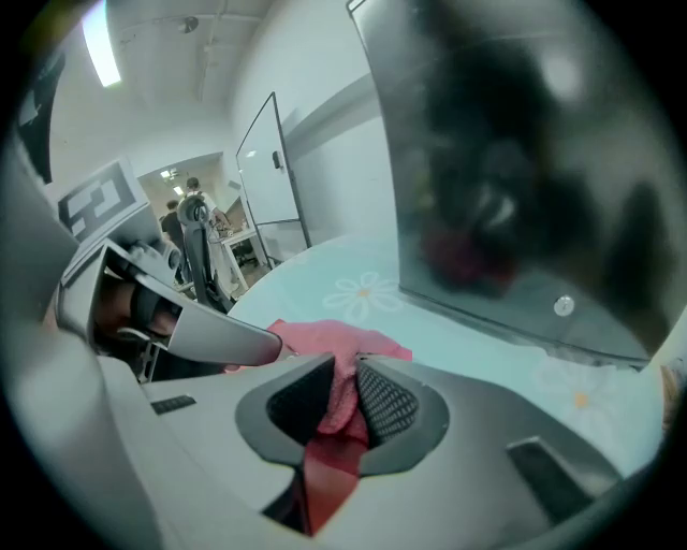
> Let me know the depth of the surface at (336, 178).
Approximately 1010 millimeters.
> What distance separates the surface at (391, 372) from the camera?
Approximately 73 millimeters.
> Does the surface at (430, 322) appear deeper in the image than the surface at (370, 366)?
Yes.
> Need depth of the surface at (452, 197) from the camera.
Approximately 134 millimeters.
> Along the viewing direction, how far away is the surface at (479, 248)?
Approximately 134 millimeters.
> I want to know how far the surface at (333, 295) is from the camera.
Approximately 316 millimeters.
